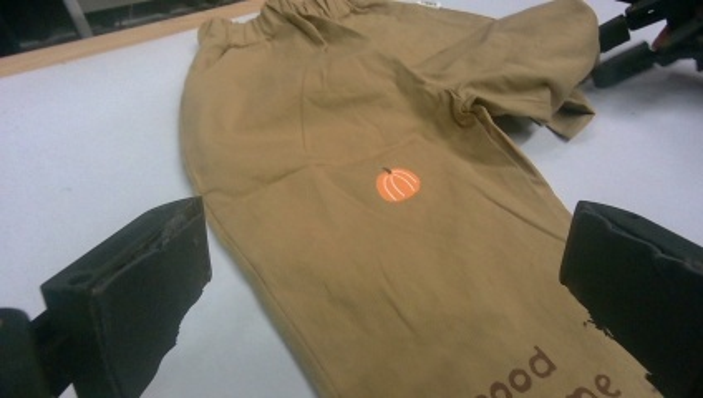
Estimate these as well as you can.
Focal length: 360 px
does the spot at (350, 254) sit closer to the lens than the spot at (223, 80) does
Yes.

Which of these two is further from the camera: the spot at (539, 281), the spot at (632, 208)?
The spot at (632, 208) is the farther one.

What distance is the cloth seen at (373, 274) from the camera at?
It's 7.0 inches away.

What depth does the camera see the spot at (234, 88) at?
11.1 inches.

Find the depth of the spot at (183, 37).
Roughly 14.1 inches.

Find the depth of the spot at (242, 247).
The camera is 7.3 inches from the spot at (242, 247).

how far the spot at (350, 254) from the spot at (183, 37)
Estimated: 12.1 inches.

